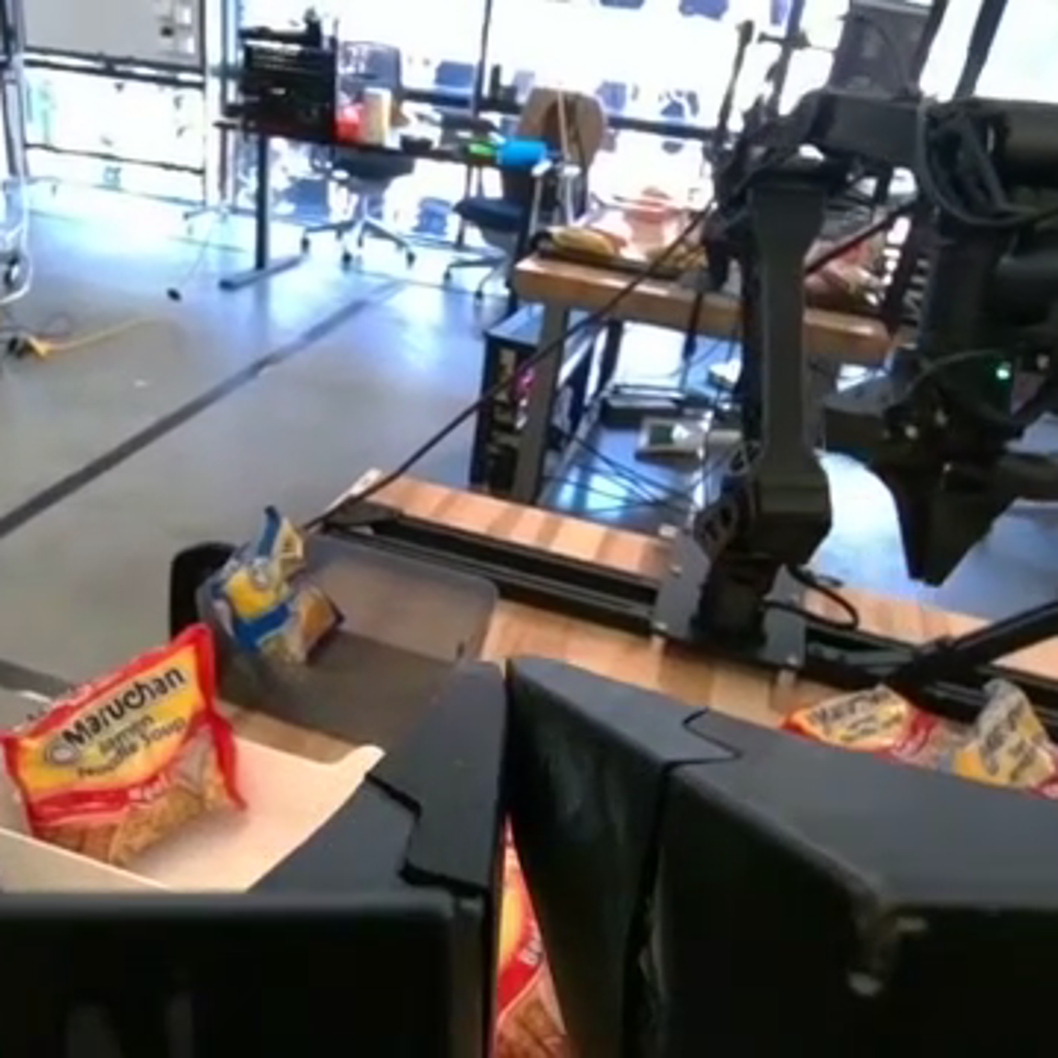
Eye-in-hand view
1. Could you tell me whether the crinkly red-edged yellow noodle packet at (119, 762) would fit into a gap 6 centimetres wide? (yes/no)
no
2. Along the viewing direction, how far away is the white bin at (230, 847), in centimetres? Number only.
56.7
